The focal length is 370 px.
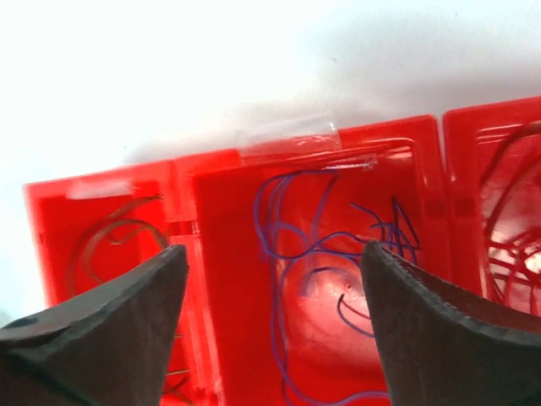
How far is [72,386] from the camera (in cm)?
6.3

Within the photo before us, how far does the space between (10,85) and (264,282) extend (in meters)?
0.308

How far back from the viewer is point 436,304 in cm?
8.1

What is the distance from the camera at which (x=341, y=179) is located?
21.6 cm

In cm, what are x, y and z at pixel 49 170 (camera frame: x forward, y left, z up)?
(33.2, 20.3, 3.0)

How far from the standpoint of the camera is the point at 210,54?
248mm

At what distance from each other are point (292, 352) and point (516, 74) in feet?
0.669

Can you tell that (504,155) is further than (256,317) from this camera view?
No

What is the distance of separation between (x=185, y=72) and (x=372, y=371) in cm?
23.4

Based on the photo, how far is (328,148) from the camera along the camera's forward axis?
146mm

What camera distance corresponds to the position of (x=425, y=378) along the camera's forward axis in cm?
8.2

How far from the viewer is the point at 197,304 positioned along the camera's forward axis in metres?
0.183

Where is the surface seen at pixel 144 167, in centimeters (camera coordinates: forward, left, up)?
(18.1, 6.3, 1.8)

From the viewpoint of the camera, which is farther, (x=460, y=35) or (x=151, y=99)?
(x=151, y=99)

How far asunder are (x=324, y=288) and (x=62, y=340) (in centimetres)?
18.3

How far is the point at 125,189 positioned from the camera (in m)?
0.190

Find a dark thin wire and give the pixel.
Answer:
[129,222]

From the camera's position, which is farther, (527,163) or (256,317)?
(256,317)
